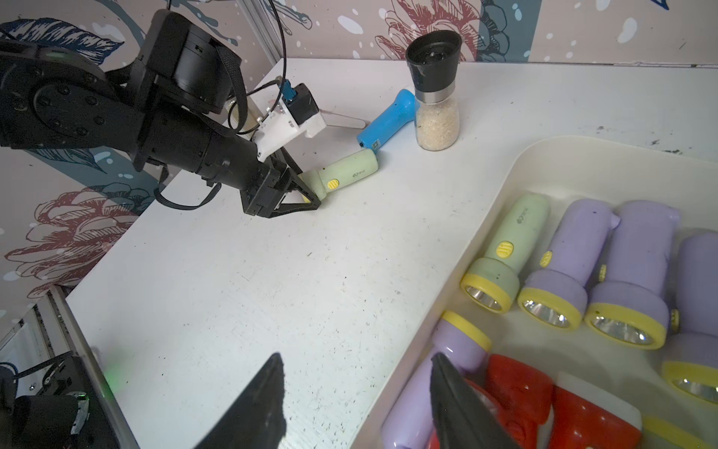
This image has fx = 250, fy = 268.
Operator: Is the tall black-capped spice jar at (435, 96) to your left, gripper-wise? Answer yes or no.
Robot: no
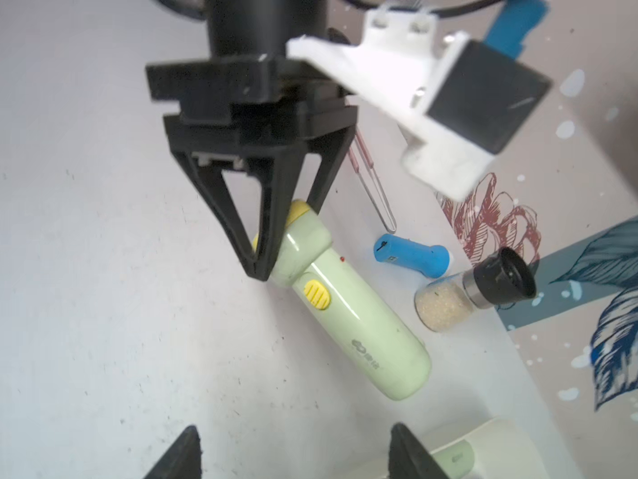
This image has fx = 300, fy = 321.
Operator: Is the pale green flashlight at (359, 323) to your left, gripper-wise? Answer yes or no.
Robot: no
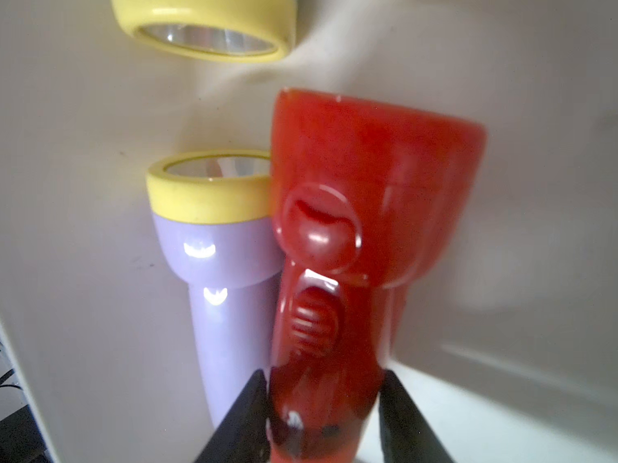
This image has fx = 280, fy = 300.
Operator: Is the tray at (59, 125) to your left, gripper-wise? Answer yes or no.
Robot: yes
